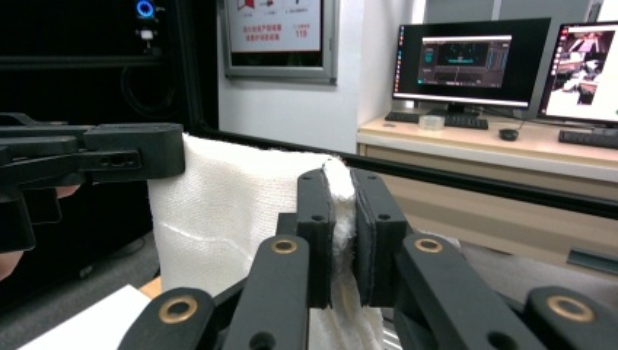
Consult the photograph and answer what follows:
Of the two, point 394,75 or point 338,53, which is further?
point 394,75

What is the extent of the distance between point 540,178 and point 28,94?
1.752m

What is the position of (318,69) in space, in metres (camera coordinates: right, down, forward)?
(0.043, -0.445, 1.336)

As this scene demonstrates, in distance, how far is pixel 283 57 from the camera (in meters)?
1.419

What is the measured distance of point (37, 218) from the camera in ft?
0.540

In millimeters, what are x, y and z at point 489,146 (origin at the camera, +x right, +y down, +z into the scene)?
(642, -100, 1120)

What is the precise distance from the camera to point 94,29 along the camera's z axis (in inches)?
46.53

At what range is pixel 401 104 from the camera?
5.664 feet

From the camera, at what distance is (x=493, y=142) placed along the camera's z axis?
1152 millimetres

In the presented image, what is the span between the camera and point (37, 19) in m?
1.041

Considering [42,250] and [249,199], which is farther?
[42,250]

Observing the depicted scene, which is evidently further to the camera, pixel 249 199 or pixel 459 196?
pixel 459 196

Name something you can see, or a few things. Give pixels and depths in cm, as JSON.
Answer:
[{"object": "cloth", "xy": [225, 219], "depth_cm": 16.0}]

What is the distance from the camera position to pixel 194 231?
16.7 cm

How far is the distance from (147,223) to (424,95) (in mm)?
1654

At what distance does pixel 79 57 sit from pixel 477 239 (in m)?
1.632

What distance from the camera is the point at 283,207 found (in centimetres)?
13.4

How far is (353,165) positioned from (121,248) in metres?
1.502
